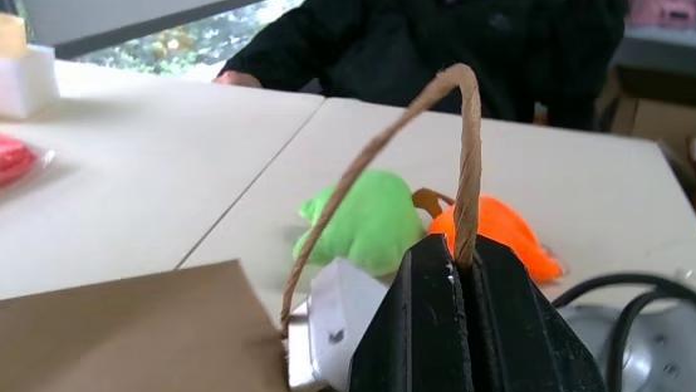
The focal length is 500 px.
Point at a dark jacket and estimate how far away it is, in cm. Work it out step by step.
Location: (375, 35)
Endpoints: (306, 2), (619, 43)
Size in the image = √((619 - 306)² + (43 - 2)²) = 316 px
Real size ≈ 58.8 cm
Distance = focal length · real size / size in the image = 500 · 58.8 / 316 = 93.0 cm
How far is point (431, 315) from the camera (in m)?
0.067
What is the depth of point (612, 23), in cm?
81.1
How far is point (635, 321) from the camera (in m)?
0.203
